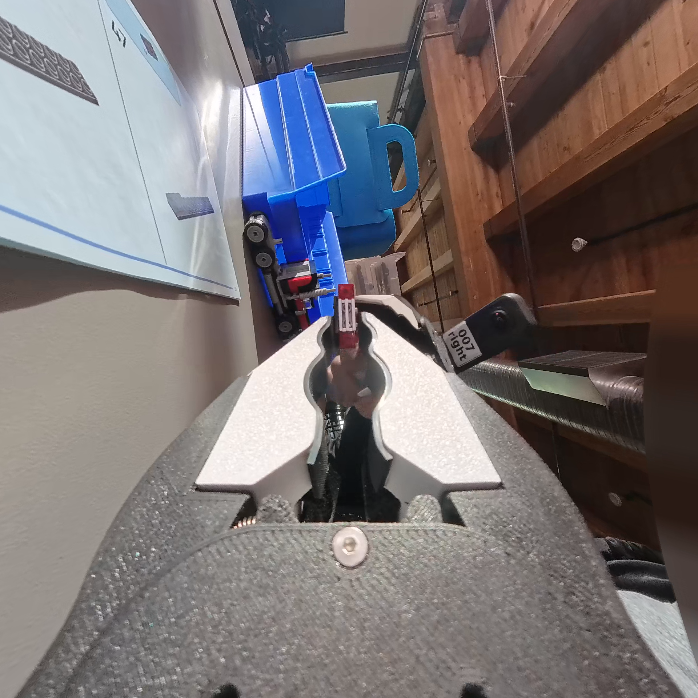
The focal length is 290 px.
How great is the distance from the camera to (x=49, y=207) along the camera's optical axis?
0.067 m

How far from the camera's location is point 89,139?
0.086 m

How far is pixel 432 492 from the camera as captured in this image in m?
0.064

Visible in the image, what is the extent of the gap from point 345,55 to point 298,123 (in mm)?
5429

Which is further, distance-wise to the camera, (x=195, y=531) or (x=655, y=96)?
(x=655, y=96)

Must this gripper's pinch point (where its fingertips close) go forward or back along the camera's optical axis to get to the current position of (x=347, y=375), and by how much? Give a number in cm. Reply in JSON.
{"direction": "forward", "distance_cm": 13.3}

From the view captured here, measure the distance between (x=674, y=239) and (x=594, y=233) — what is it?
0.660 m

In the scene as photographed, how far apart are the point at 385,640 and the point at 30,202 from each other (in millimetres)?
105

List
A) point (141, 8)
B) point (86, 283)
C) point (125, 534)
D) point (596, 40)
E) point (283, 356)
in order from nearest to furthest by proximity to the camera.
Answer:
point (125, 534) → point (86, 283) → point (283, 356) → point (141, 8) → point (596, 40)

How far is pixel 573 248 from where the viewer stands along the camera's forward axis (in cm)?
271.4

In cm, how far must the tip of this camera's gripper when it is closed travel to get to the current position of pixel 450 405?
8.1

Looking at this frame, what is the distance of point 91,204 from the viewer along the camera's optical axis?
0.082 metres

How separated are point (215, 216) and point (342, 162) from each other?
0.490 ft

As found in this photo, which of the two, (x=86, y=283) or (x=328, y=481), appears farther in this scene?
(x=328, y=481)

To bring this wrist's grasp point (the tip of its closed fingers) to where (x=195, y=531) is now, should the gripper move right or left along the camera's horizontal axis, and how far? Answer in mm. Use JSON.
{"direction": "left", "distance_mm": 30}

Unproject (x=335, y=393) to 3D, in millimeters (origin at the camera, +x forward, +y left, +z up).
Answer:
(301, 14, -45)

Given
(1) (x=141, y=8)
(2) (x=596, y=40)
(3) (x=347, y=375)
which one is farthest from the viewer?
(2) (x=596, y=40)

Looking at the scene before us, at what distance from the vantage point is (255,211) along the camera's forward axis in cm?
28.4

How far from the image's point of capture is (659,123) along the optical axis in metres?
1.842

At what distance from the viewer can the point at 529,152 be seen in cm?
332.4

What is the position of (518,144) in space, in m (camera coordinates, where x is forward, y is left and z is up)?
(3.463, -2.001, 2.414)

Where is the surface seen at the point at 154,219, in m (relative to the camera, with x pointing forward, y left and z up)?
(0.115, 0.076, 0.051)

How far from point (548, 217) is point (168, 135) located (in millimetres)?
4053

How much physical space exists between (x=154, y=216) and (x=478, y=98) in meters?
5.325

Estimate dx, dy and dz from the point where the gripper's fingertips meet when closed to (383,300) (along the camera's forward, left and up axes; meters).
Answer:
(0.055, -0.024, 0.018)

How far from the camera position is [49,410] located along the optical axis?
6.1cm

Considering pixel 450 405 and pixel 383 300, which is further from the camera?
pixel 383 300
